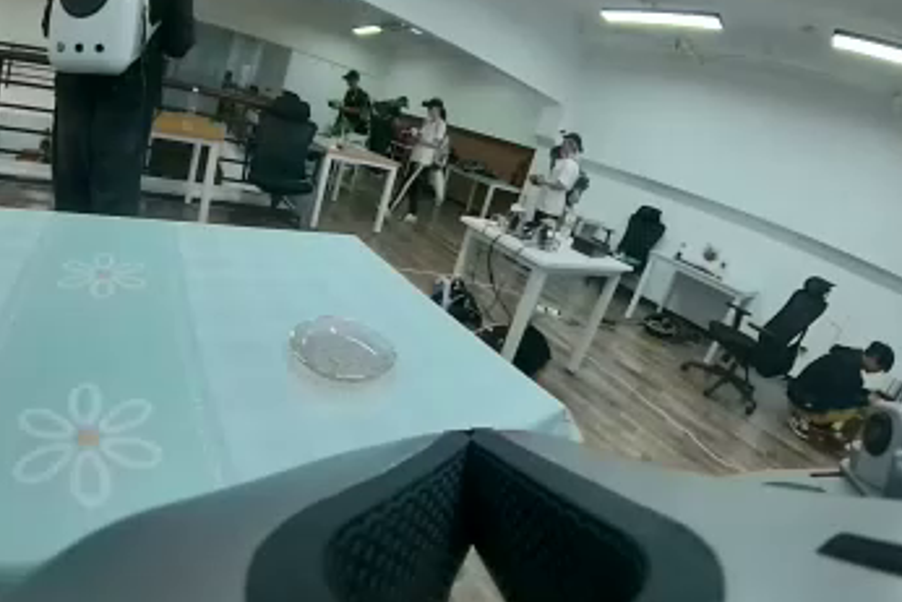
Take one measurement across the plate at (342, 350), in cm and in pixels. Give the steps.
True size ≈ 15.4 cm
Opposite edges: (290, 349), (392, 349)
Apparent size = 392 - 290 = 102 px
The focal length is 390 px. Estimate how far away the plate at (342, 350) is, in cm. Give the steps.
Depth = focal length * true size / apparent size = 390 * 15.4 / 102 = 58.9 cm
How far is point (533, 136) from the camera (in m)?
5.247
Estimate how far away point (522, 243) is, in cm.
180.1
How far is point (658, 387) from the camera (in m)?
2.489
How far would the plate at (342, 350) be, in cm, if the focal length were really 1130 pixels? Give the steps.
Depth = focal length * true size / apparent size = 1130 * 15.4 / 102 = 170.6 cm
